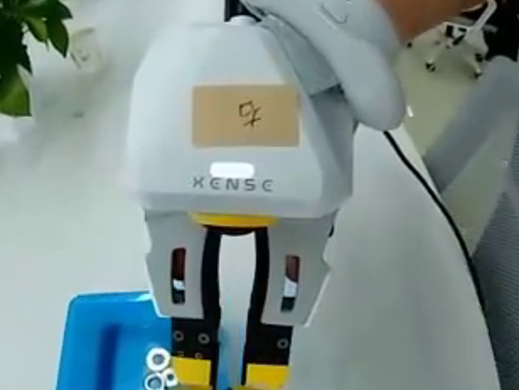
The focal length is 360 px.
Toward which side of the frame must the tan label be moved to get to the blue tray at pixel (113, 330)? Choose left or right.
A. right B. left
B. left
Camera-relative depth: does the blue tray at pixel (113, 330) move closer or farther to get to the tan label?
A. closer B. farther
A. closer
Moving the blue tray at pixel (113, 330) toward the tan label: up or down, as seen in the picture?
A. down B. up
B. up
